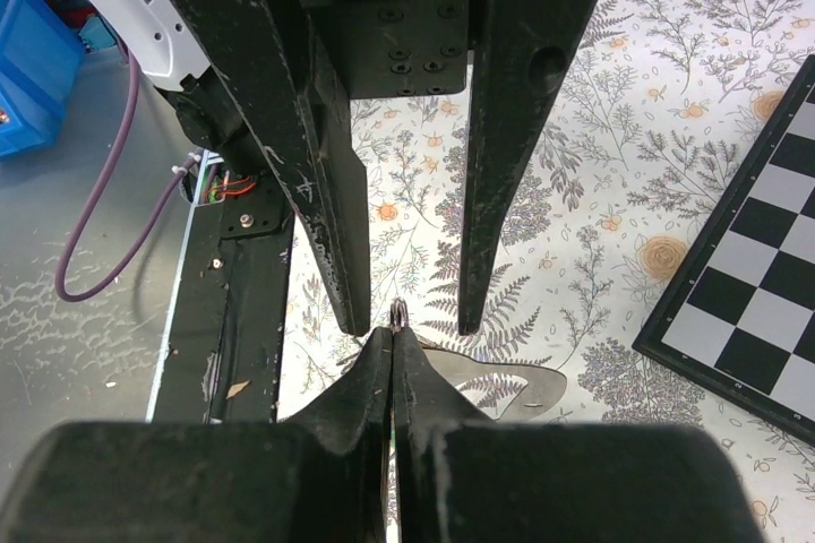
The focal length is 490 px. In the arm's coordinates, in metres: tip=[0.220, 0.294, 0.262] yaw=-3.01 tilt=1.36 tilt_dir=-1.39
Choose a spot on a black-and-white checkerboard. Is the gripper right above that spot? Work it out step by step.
Black-and-white checkerboard: pixel (760, 322)
Going straight down, the gripper lands at: (479, 452)
Error right in the image ~ 0.204 m
Error up in the image ~ 0.076 m
Image right, in the arm's axes = (cos(yaw), sin(yaw)) = (cos(-3.01), sin(-3.01)) = (-0.991, -0.131)
Image up, in the arm's axes = (-sin(yaw), cos(yaw)) = (0.131, -0.991)
Move = error right * image right + error up * image up = 0.204 * (-0.991, -0.131) + 0.076 * (0.131, -0.991) = (-0.192, -0.102) m
New position = tip + move = (0.220, 0.294) + (-0.192, -0.102) = (0.028, 0.192) m
Distance to move = sqrt((-0.192)**2 + (-0.102)**2) = 0.217 m
Lined up (within 0.02 m)? 0.217 >= 0.02, so no
